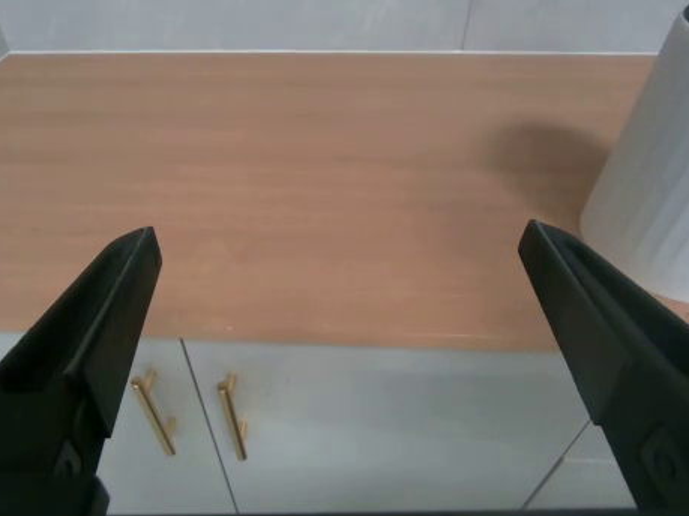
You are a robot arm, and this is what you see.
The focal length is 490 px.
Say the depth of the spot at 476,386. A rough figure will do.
43 centimetres
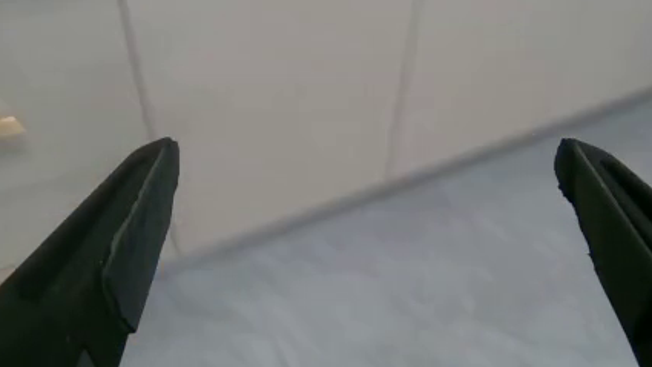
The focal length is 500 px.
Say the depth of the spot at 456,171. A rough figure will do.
109 centimetres
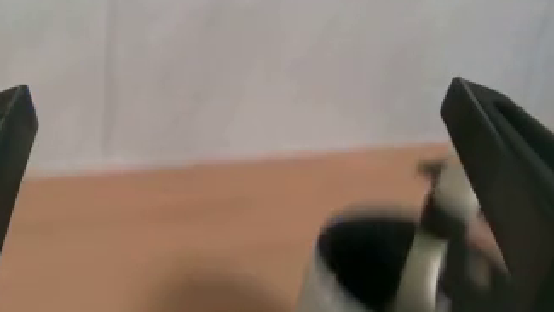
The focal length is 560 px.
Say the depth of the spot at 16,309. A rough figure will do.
49 centimetres
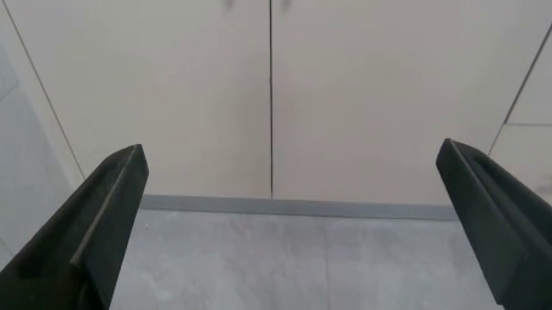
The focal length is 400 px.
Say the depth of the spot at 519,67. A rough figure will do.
60 centimetres
